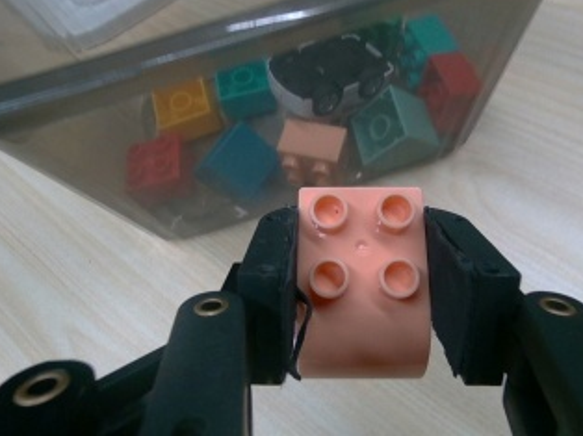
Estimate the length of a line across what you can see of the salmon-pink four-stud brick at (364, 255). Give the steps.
Physical span ~ 4.6 cm
Edge pixels: (364, 188), (364, 377)
Span in the image = 377 - 188 = 189 px
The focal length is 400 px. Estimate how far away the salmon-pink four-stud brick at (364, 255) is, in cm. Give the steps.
Depth = focal length * physical span / span in the image = 400 * 4.6 / 189 = 9.7 cm
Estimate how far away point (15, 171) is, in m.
0.261
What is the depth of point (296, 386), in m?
0.185
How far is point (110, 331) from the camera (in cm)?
20.7
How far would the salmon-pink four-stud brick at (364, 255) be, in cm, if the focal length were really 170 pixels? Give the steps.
Depth = focal length * physical span / span in the image = 170 * 4.6 / 189 = 4.1 cm
